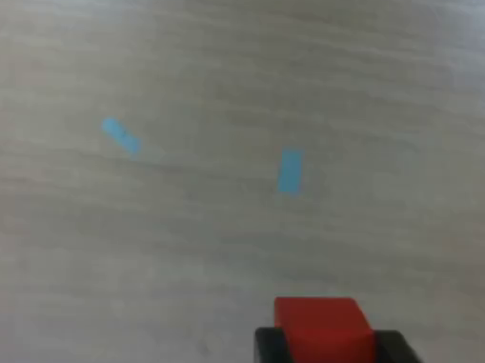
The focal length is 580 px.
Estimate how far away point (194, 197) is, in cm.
32.1
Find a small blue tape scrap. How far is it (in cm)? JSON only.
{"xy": [112, 128], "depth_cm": 31.1}
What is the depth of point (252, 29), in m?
0.296
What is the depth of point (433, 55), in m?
0.299
